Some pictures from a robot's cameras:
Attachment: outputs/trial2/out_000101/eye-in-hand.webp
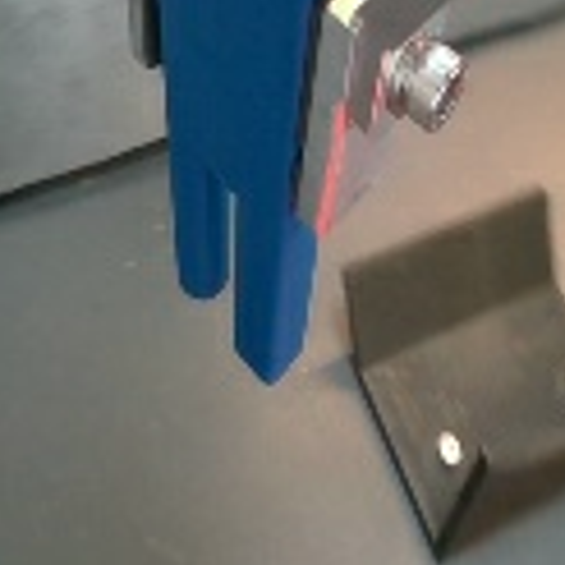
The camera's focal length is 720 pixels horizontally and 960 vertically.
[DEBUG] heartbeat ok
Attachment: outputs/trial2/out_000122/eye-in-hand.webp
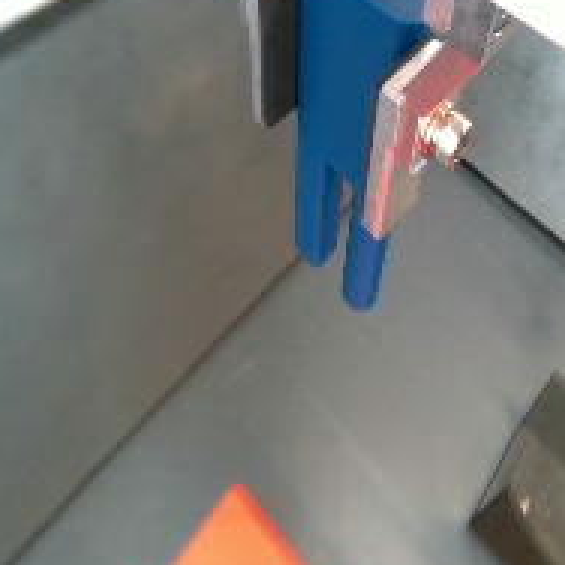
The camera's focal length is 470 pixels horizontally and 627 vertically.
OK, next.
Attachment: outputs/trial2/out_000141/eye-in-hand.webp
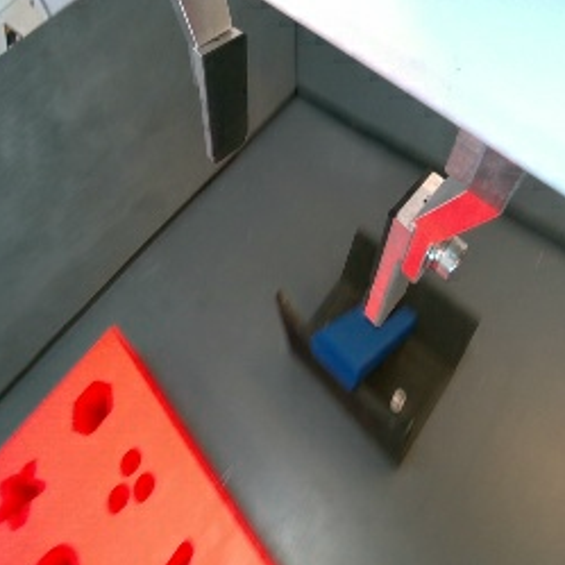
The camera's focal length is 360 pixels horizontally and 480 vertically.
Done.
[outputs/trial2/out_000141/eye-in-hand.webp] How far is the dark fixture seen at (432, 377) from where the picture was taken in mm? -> About 300 mm.
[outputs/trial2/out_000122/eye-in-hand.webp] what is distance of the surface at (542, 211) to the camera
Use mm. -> About 439 mm.
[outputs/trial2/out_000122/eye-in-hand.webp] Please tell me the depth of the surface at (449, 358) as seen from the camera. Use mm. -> Looks like 393 mm.
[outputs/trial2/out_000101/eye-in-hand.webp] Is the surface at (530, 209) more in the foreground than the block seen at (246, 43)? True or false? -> false
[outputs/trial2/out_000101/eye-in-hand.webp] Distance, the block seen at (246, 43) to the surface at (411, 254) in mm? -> About 255 mm apart.
